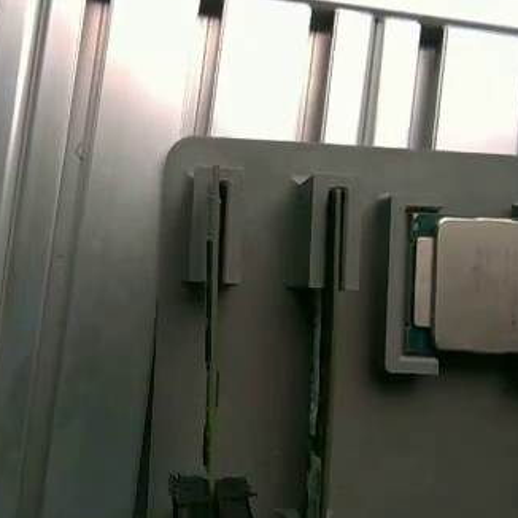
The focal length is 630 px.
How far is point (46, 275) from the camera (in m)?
0.216
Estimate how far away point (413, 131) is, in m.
0.224
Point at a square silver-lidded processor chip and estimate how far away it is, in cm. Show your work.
Position in the image: (493, 262)
Endpoints: (489, 353), (494, 220)
Apparent size = sqrt((494 - 489)^2 + (353 - 220)^2) = 133 px
Physical size ≈ 4.3 cm
Depth = focal length * physical size / apparent size = 630 * 4.3 / 133 = 20.4 cm
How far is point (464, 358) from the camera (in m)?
0.211
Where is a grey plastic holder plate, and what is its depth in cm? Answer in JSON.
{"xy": [475, 464], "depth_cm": 21.0}
